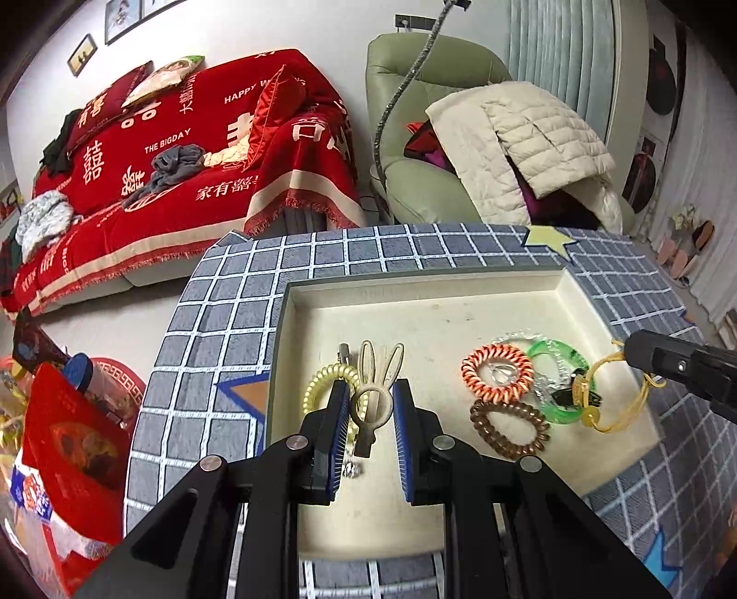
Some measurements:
> Please determine whether the spot at pixel [436, 129] is closer to the camera than the spot at pixel [157, 142]. True or false?
True.
> the depth at the spot at pixel [409, 284]?
Approx. 25.2 centimeters.
> Which is farther out, the spot at pixel [485, 290] or the spot at pixel [276, 432]?
The spot at pixel [485, 290].
